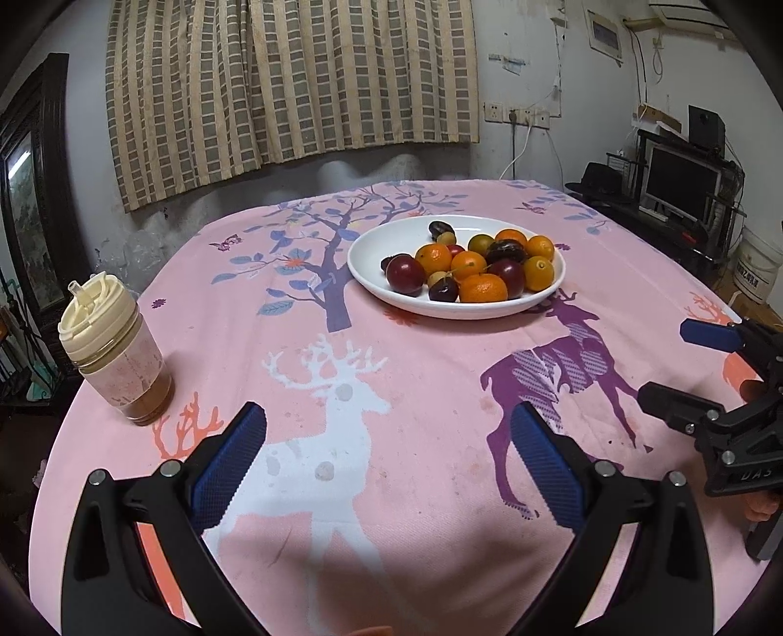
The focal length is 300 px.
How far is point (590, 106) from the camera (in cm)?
92.1
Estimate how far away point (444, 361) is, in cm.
23.7
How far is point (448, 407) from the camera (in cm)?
20.5
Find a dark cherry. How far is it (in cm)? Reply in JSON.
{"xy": [406, 274], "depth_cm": 29.3}
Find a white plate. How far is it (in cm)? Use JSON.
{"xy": [406, 235], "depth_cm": 41.7}
